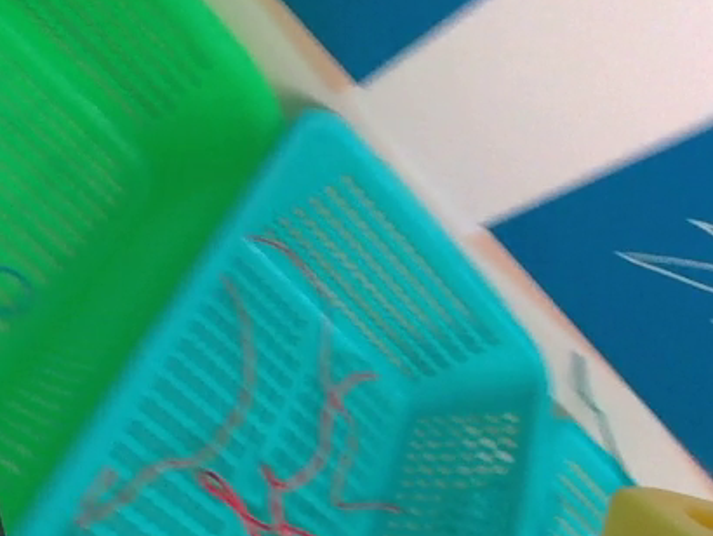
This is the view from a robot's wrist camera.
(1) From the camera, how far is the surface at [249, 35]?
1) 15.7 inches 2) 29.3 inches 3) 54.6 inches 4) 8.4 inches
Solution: 1)
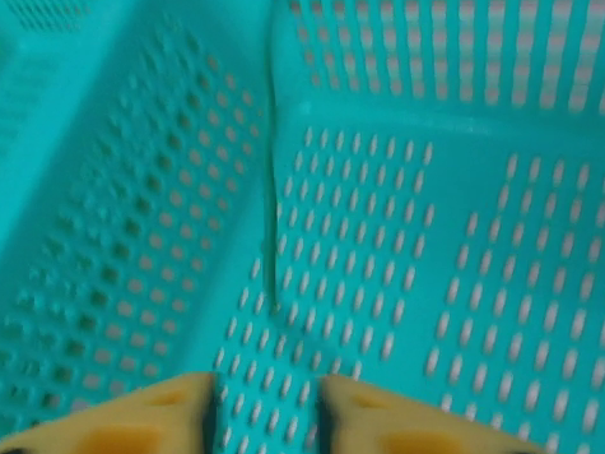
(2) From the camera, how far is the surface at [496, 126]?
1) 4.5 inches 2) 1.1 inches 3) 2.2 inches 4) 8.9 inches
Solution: 4)
